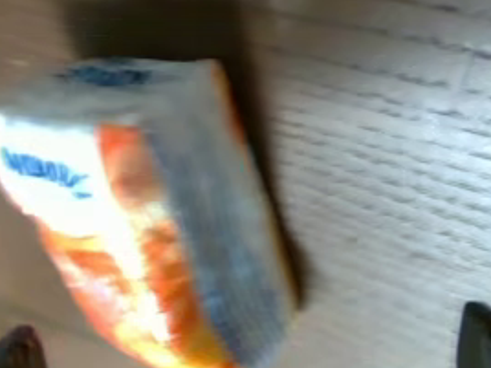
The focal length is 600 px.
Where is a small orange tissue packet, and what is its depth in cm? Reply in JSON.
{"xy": [112, 143], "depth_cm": 9.6}
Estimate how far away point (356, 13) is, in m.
0.092
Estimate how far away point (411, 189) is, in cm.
10.5
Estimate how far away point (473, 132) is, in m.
0.092
